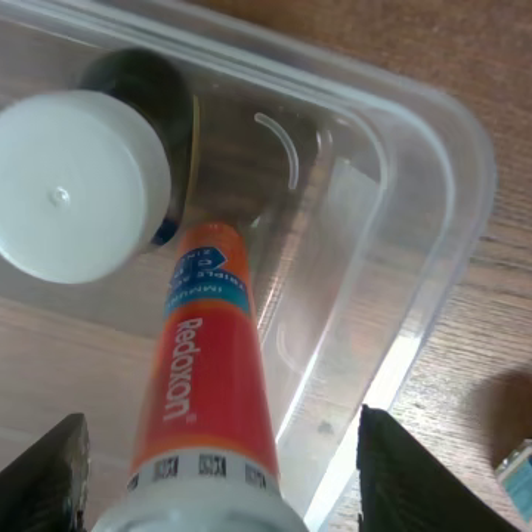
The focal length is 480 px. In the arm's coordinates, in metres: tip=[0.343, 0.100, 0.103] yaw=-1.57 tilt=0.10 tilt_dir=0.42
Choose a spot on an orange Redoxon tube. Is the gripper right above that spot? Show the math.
Orange Redoxon tube: pixel (207, 355)
Where the gripper would land: (218, 261)
Error right in the picture: about 0.000 m
Error up in the picture: about 0.014 m (measured in the arm's xy plane; from this camera angle, the point appears below the landing spot)
Picture right, in the arm's axes = (cos(yaw), sin(yaw)) = (cos(-1.57), sin(-1.57)) = (0.001, -1.000)
Picture up, in the arm's axes = (-sin(yaw), cos(yaw)) = (1.000, 0.001)
Move = error right * picture right + error up * picture up = 0.000 * (0.001, -1.000) + 0.014 * (1.000, 0.001) = (0.014, 0.000) m
Goal = tip + move = (0.343, 0.100) + (0.014, 0.000) = (0.357, 0.100) m
Length of the move = sqrt(0.014^2 + 0.000^2) = 0.014 m
Lined up (within 0.02 m)? 0.014 < 0.02, so yes
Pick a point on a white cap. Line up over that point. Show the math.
White cap: pixel (70, 185)
Where the gripper would land: (218, 261)
Error right in the picture: about -0.020 m
Error up in the picture: about 0.052 m
Picture right, in the arm's axes = (cos(yaw), sin(yaw)) = (cos(-1.57), sin(-1.57)) = (0.001, -1.000)
Picture up, in the arm's axes = (-sin(yaw), cos(yaw)) = (1.000, 0.001)
Move = error right * picture right + error up * picture up = -0.020 * (0.001, -1.000) + 0.052 * (1.000, 0.001) = (0.052, 0.020) m
Goal = tip + move = (0.343, 0.100) + (0.052, 0.020) = (0.395, 0.120) m
Length of the move = sqrt(0.052^2 + 0.020^2) = 0.056 m
Lined up to begin with (within 0.02 m)? 0.056 >= 0.02, so no
